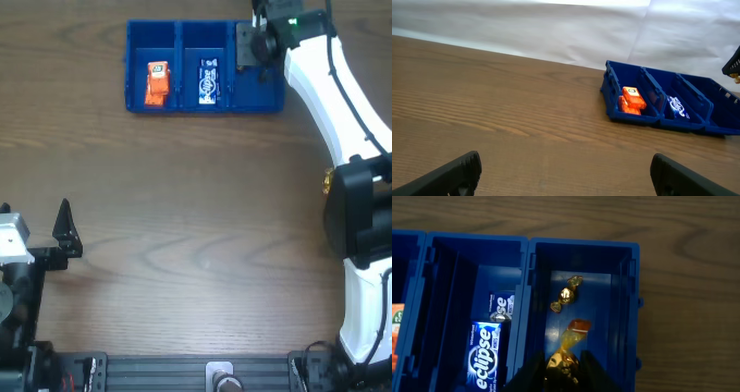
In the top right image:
Query: how far till the fingertips are even with the tray located at (696, 126)
In centimetres, please. A rough figure will do.
Result: Approx. 25 cm
Query: The tray located at (696, 126), left of the hand or right of it?
Result: Right
